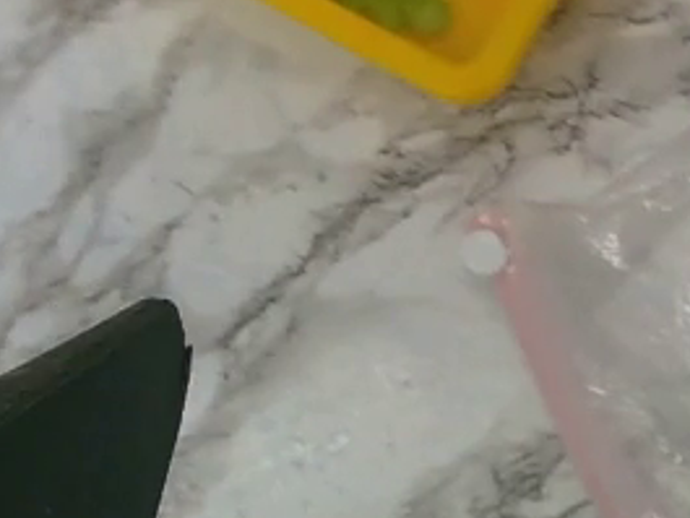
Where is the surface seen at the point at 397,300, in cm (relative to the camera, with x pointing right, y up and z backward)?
(2.1, -1.6, -39.7)

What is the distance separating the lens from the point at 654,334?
367mm

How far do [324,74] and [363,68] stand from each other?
0.016 metres

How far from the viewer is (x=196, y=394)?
0.418 metres

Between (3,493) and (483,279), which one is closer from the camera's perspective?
(3,493)

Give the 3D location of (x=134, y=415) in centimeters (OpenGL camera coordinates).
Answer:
(-2.6, -1.9, -13.6)

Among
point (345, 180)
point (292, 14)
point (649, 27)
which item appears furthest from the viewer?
point (345, 180)

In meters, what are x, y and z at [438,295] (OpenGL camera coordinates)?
(0.036, -0.014, -0.392)

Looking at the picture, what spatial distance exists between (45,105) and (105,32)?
3.9 centimetres

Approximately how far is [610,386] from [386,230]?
10.4 centimetres

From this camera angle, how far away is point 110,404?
12.9cm

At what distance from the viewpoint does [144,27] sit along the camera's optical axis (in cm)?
43.6

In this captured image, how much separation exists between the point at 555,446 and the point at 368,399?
0.240 feet

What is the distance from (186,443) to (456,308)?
0.119 m

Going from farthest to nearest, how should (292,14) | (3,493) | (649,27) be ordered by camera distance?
(649,27) > (292,14) > (3,493)

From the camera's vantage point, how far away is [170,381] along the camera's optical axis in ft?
0.491

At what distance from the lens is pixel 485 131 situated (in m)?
0.391

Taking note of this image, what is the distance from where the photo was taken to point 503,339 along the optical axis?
0.384m

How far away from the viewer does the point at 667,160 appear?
0.369 m

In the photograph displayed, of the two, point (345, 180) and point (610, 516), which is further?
point (345, 180)

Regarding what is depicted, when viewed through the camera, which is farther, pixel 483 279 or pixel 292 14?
pixel 483 279

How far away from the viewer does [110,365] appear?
12.9 centimetres

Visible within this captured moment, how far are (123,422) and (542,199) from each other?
0.892 feet
